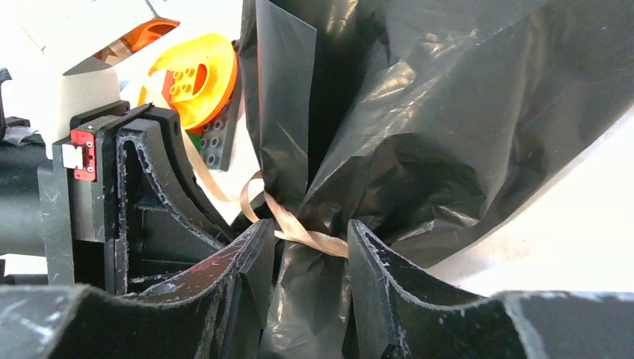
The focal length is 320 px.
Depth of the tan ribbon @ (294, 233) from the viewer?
6.1 inches.

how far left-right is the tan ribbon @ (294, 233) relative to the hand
0.3 inches left.

